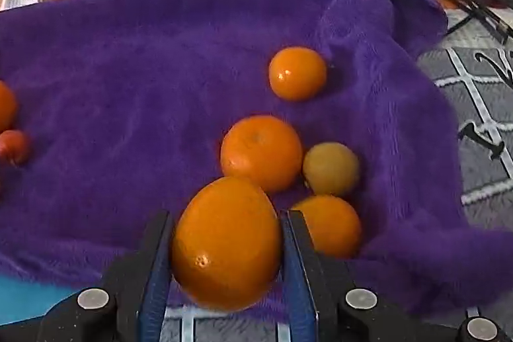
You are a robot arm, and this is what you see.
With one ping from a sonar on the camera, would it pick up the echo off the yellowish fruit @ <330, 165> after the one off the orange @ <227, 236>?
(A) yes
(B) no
A
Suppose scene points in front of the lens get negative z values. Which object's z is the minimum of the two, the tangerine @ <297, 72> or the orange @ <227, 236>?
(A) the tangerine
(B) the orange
A
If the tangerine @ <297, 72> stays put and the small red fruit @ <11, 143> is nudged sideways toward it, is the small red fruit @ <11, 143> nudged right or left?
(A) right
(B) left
A
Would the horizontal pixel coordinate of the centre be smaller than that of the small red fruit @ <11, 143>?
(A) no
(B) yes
A
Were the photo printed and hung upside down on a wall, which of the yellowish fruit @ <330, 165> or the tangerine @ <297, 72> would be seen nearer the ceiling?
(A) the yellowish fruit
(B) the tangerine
A
